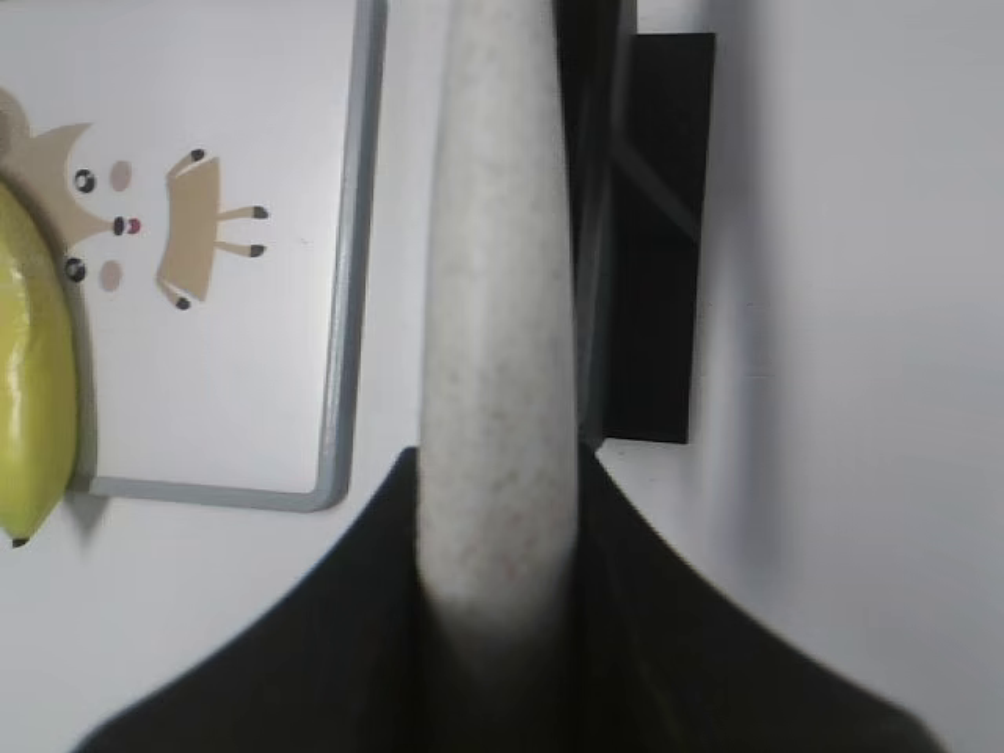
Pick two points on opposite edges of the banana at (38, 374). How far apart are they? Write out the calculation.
Real size ≈ 12.3 cm
Edges: (38, 231), (38, 527)
Size in the image = 527 − 231 = 296 px
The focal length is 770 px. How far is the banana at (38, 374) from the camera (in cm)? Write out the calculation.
Distance from the camera = focal length × real size ÷ size in the image = 770 × 12.3 ÷ 296 = 32.0 cm
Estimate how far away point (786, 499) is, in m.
0.291
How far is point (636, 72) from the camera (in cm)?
29.9
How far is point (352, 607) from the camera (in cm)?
7.7
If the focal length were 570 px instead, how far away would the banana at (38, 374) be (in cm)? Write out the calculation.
Distance from the camera = focal length × real size ÷ size in the image = 570 × 12.3 ÷ 296 = 23.7 cm
